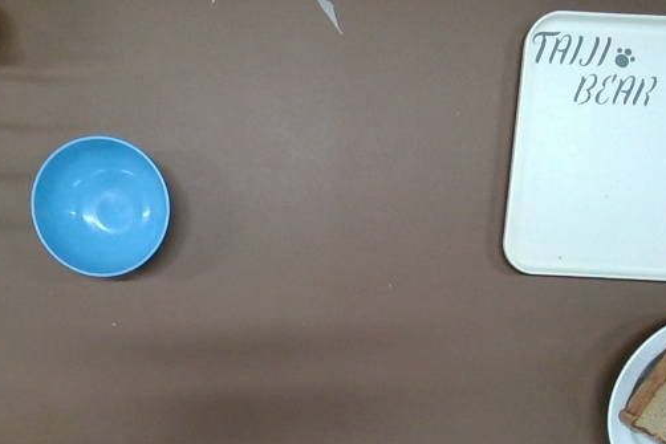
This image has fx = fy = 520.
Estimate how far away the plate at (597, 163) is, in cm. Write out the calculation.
True size ≈ 26.5 cm
Edges: (592, 276), (605, 14)
Apparent size = √((605 - 592)² + (276 - 14)²) = 262 px
Distance = focal length × true size / apparent size = 520 × 26.5 / 262 = 52.6 cm
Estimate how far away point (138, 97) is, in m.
0.525
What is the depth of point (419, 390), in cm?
56.0
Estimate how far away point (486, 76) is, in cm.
52.2
